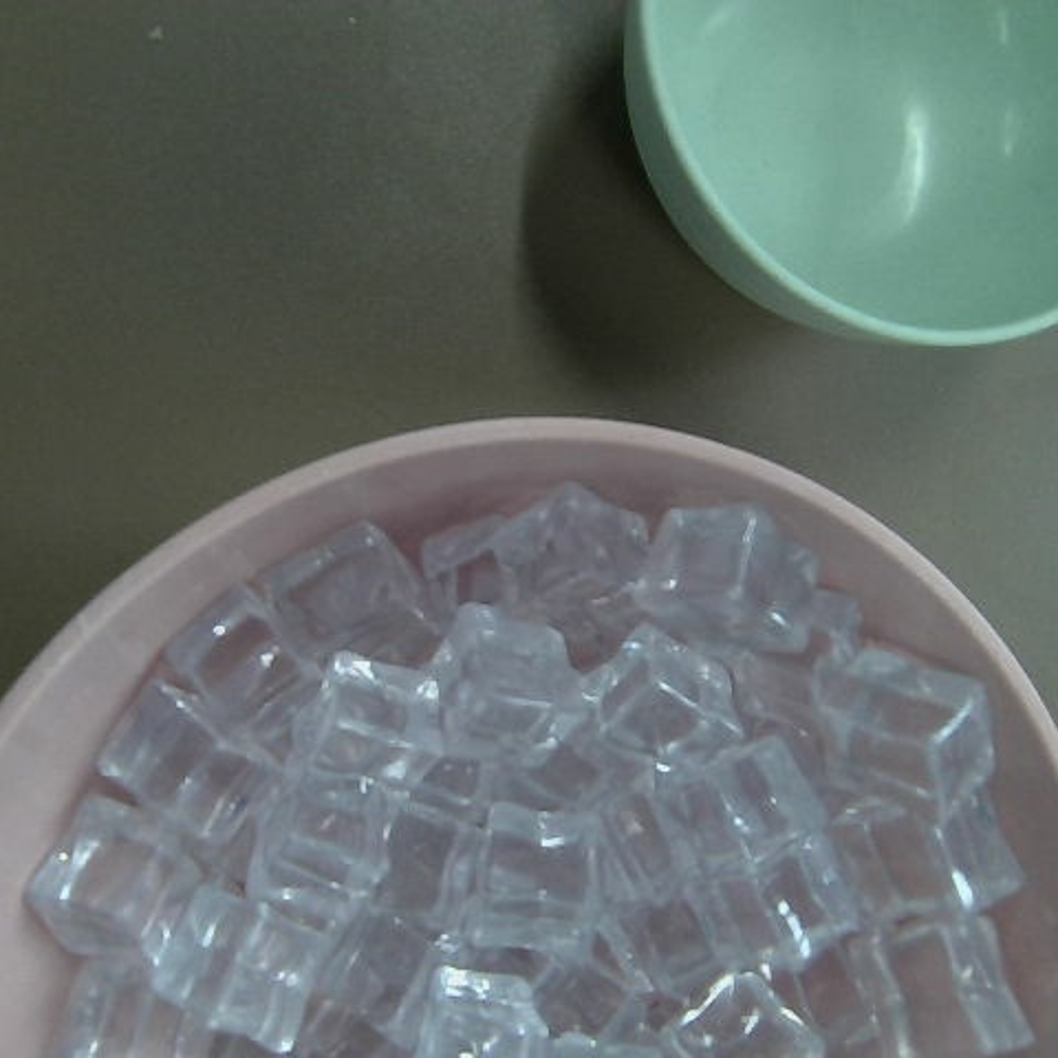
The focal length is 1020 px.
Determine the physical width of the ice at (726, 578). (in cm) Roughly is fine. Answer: 3cm.
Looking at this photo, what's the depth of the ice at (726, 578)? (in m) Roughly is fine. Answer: 0.18m.
